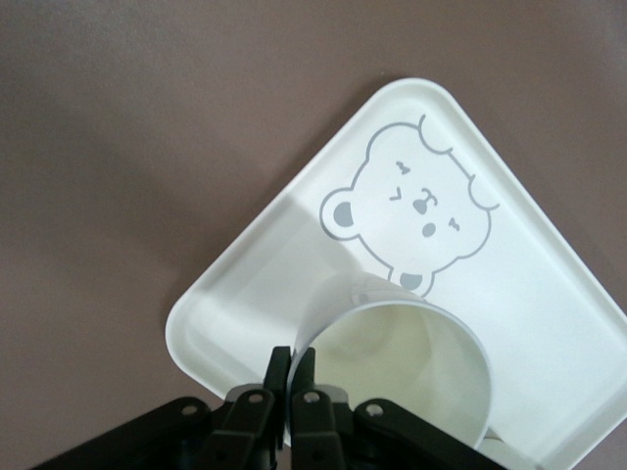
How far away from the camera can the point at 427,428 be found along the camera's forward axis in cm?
10.2

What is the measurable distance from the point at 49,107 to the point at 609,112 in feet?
1.087

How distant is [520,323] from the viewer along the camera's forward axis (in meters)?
0.264

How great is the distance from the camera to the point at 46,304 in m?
0.213

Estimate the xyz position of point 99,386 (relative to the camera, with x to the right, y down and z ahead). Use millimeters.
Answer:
(-132, 89, 228)

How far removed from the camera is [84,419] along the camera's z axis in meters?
0.231

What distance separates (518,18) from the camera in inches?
8.73

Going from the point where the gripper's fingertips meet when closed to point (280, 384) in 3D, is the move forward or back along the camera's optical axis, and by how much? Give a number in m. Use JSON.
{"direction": "back", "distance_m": 0.033}

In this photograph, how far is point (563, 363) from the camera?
0.278m

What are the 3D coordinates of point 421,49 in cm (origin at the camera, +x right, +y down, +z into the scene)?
(6.0, -10.9, 21.7)

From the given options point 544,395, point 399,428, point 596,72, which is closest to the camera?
point 399,428

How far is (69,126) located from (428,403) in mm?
223

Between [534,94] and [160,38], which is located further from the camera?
[534,94]

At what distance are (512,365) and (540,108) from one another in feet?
0.580

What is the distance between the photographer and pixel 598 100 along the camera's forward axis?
24.1 centimetres

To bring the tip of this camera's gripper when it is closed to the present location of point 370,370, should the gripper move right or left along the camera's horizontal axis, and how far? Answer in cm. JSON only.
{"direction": "right", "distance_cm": 4.0}

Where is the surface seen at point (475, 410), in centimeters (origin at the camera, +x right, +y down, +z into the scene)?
(5.9, 6.4, 14.1)

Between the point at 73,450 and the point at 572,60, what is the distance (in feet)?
1.005

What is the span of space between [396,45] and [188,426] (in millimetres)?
211

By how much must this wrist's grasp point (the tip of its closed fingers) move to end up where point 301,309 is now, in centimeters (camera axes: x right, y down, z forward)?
(0.1, -1.8, 7.1)

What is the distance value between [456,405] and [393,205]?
0.118 meters

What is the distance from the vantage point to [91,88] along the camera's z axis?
0.194 metres

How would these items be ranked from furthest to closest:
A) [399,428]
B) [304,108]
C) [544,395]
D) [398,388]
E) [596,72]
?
1. [544,395]
2. [596,72]
3. [304,108]
4. [398,388]
5. [399,428]

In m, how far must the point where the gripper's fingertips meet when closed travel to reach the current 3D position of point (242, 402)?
0.049

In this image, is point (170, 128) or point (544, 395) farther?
point (544, 395)

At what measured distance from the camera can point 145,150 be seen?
0.671ft
